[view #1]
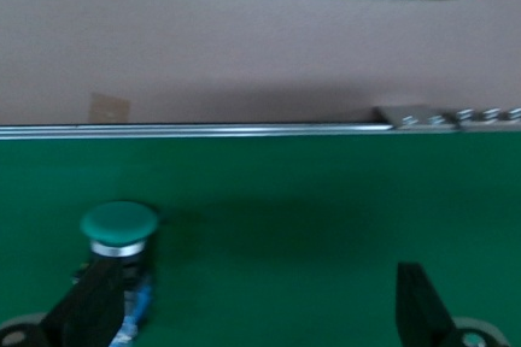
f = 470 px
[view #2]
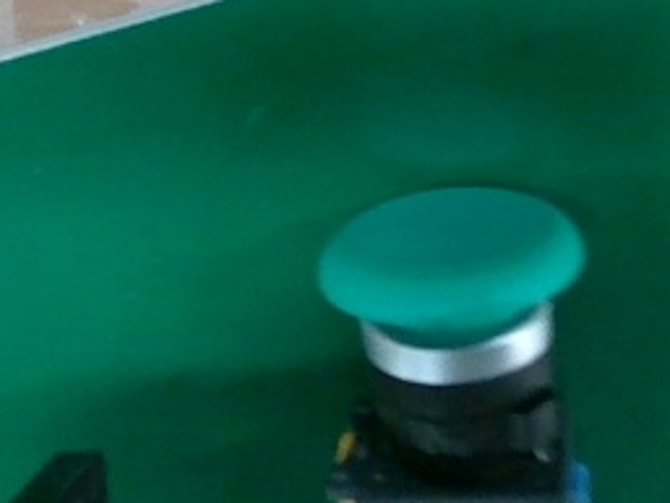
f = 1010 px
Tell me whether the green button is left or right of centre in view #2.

right

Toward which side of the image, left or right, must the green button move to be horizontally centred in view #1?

right

